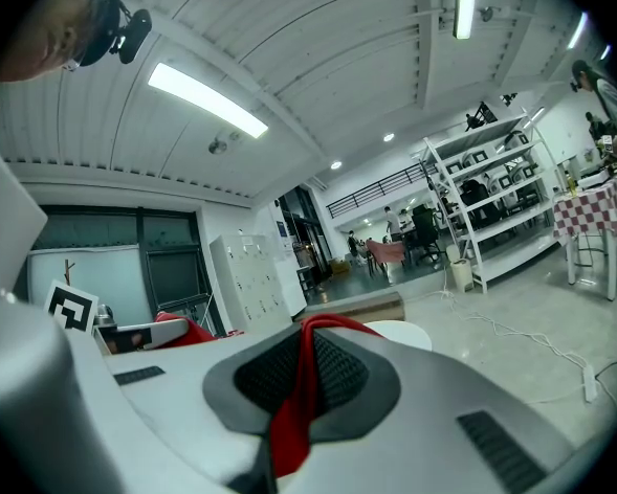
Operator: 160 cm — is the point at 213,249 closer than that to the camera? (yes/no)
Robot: no
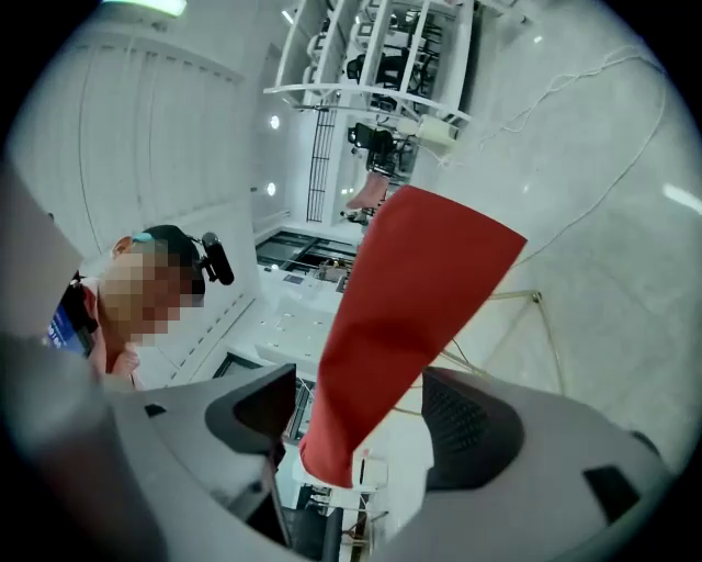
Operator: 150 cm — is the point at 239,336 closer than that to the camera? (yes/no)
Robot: no
